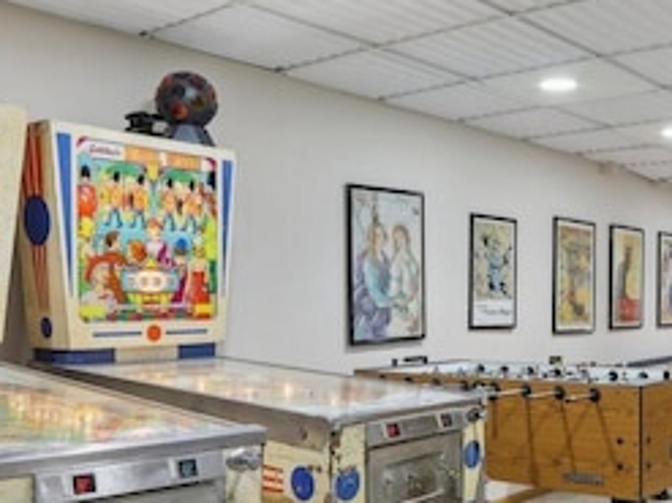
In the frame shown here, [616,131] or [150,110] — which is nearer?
[150,110]

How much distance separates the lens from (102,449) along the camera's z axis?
156cm

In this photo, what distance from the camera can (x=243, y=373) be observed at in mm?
3018

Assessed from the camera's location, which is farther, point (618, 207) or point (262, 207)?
point (618, 207)

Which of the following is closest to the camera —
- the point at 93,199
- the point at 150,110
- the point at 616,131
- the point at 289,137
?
the point at 93,199

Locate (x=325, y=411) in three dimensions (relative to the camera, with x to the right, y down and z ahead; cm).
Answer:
(-2, 41, 218)

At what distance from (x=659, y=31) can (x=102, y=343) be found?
96.5 inches

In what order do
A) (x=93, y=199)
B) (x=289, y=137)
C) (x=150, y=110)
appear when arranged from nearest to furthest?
(x=93, y=199) < (x=150, y=110) < (x=289, y=137)

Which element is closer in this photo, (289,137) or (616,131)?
(289,137)

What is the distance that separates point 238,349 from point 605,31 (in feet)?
7.05

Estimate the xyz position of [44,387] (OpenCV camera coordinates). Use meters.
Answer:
(-0.74, 0.36, 2.39)

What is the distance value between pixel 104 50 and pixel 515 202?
295 cm

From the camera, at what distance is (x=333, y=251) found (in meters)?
4.52

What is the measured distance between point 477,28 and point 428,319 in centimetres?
204

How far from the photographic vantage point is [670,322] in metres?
7.42

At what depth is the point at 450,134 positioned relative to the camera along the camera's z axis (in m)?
5.29

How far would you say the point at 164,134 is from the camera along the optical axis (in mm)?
3513

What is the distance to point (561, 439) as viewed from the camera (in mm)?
3508

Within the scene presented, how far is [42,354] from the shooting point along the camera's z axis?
3.19m

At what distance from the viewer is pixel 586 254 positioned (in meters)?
6.33

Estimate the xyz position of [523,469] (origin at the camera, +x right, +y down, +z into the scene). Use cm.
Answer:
(84, 97, 367)

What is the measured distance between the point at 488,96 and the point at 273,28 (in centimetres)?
144

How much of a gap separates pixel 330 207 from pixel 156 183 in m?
1.41
